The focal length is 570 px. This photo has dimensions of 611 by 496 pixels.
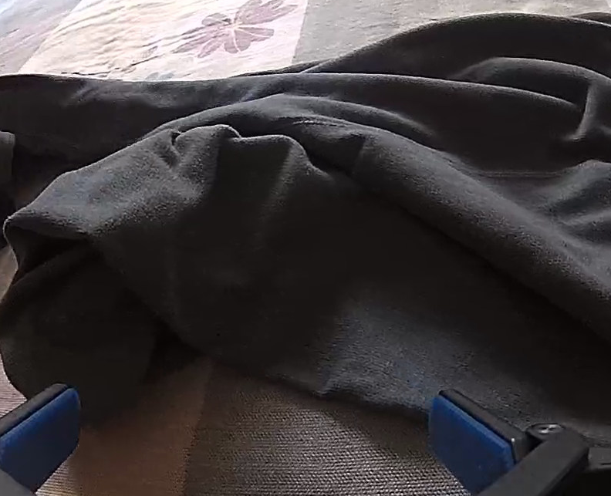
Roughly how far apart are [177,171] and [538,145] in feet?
0.563

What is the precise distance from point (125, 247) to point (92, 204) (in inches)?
0.96

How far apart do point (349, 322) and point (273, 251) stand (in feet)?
0.152

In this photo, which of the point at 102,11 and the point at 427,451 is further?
the point at 102,11

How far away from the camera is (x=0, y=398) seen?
0.264m

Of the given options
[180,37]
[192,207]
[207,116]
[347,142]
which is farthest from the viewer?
[180,37]

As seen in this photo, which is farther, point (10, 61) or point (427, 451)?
point (10, 61)

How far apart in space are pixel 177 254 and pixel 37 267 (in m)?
0.060

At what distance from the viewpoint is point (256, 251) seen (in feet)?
0.815

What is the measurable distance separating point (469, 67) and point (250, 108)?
5.02 inches

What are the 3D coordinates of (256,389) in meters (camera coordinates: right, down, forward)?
(-0.020, 0.058, 0.231)

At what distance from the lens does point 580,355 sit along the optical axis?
0.633ft

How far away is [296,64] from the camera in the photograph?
402 millimetres

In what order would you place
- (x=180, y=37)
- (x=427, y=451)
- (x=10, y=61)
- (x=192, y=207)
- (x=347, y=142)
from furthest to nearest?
1. (x=10, y=61)
2. (x=180, y=37)
3. (x=347, y=142)
4. (x=192, y=207)
5. (x=427, y=451)

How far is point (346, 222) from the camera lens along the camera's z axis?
25.5 centimetres

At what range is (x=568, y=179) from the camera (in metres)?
0.246

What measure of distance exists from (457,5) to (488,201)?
0.245m

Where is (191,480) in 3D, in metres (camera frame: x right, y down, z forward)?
(-0.044, 0.091, 0.210)

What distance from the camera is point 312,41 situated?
0.419m

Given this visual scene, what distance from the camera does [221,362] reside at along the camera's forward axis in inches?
9.60

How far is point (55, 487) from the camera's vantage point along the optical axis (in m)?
0.220

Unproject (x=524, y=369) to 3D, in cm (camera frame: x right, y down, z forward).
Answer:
(8.2, 4.4, 19.8)
